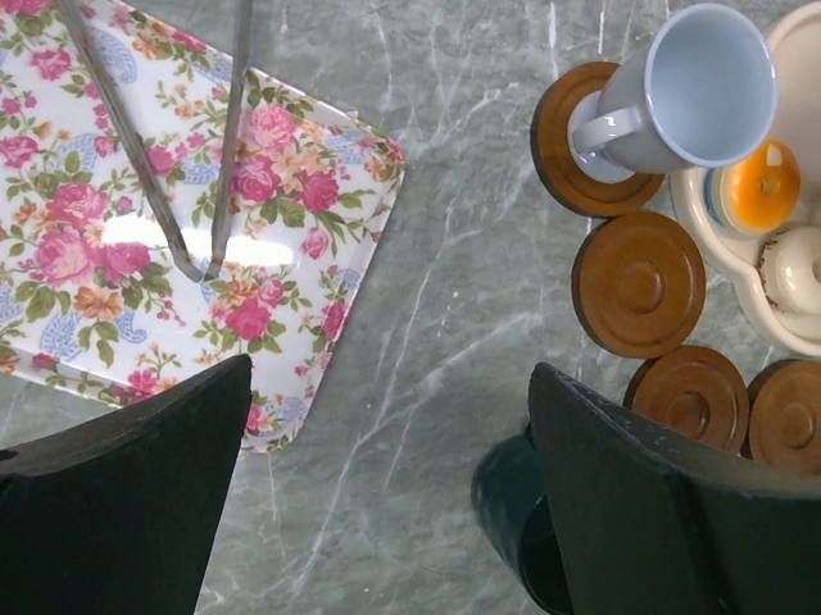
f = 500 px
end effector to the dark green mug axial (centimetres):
2.2
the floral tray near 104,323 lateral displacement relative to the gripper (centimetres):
left by 17.4
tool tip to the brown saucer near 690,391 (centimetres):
32.9
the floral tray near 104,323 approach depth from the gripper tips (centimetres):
9.6
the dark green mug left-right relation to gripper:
right
